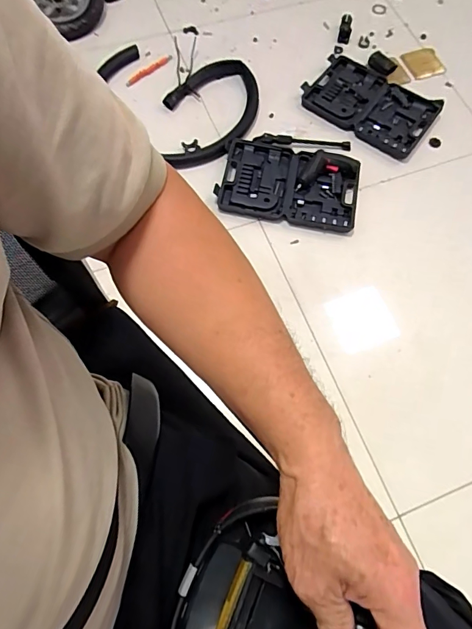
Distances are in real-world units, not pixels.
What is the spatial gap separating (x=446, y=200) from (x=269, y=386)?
45.02 inches

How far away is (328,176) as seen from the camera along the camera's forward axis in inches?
46.81

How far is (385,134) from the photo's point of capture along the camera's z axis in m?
1.263

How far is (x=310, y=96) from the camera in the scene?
1299 millimetres

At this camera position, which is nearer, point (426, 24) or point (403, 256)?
point (403, 256)

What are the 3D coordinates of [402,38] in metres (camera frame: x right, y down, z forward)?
(0.561, -0.932, 1.415)

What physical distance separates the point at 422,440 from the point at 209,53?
1.340 m

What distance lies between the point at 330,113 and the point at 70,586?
136.7cm

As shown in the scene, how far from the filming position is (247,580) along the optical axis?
0.312 metres

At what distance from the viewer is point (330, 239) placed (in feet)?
3.762

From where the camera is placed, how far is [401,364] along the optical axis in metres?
1.012

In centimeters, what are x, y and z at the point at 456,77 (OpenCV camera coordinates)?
(70.2, -75.6, 133.4)

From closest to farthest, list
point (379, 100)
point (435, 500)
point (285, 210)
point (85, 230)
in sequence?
point (85, 230) → point (435, 500) → point (285, 210) → point (379, 100)

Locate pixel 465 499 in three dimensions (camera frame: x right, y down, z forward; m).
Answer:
(0.496, 0.400, 0.904)

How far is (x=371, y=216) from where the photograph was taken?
1.184m

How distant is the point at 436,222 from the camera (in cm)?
115.9

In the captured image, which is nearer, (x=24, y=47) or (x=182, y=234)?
(x=24, y=47)

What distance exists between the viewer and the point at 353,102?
1307 millimetres

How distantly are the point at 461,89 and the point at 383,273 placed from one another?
71.9 centimetres

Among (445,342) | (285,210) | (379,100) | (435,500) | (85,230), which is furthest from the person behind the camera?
(379,100)

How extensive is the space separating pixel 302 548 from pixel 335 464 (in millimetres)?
54

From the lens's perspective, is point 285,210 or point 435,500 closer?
point 435,500

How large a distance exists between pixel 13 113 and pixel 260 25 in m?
1.558
